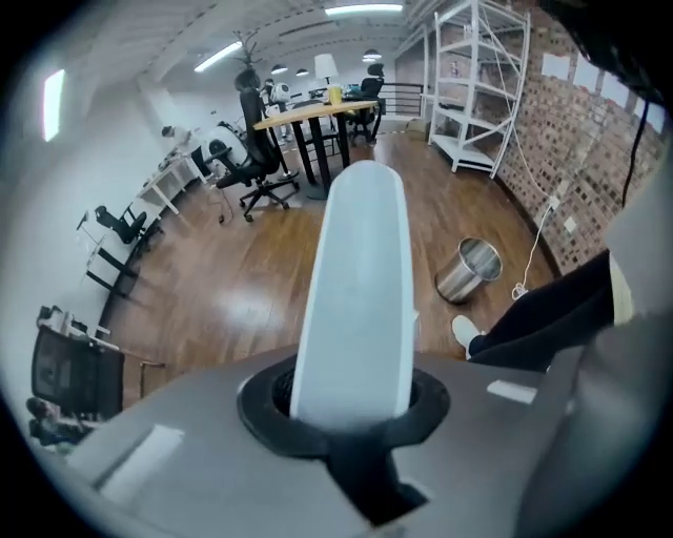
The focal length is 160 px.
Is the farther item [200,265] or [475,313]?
[200,265]

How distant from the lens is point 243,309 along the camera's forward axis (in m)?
0.898

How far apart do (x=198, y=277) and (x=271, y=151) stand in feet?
4.045

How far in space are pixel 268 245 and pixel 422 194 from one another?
1.393 metres

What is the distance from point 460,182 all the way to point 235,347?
7.970 ft

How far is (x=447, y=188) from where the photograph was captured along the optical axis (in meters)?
1.305

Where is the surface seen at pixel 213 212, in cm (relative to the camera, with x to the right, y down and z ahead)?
(-156.3, -63.6, 164.0)

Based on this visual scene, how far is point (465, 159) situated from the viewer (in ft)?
4.308

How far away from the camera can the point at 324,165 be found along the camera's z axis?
1146mm

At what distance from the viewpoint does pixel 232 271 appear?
3.531ft

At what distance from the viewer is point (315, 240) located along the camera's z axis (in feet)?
3.704

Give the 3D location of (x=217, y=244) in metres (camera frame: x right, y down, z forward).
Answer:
(-1.153, -0.181, 1.286)

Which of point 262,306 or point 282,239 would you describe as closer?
point 262,306

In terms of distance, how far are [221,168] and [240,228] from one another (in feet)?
6.469

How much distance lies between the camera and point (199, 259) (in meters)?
1.217

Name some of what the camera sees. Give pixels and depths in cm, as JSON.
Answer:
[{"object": "trash can", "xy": [469, 270], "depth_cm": 55.8}]

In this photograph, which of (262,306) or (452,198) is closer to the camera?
(262,306)

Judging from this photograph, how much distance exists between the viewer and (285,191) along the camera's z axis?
1566 millimetres
